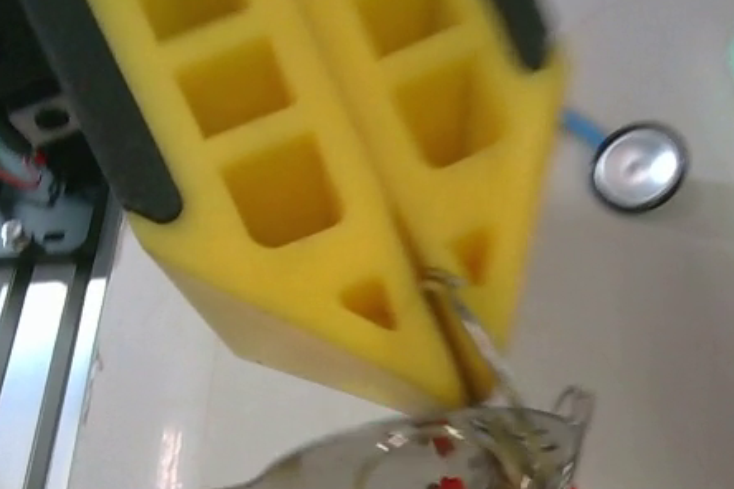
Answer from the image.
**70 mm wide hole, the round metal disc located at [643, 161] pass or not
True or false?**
true

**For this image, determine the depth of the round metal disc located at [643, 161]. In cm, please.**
I'd say 31.9 cm.

